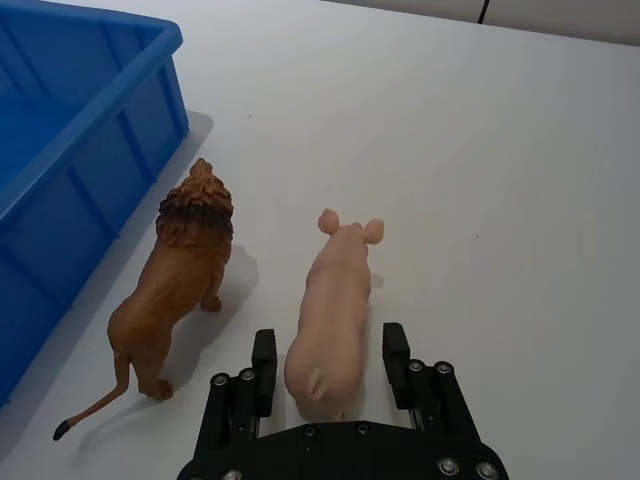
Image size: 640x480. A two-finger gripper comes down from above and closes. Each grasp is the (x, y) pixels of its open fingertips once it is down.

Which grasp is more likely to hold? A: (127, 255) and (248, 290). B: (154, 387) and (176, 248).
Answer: A

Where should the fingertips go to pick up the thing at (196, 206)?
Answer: [[126, 294], [219, 331]]

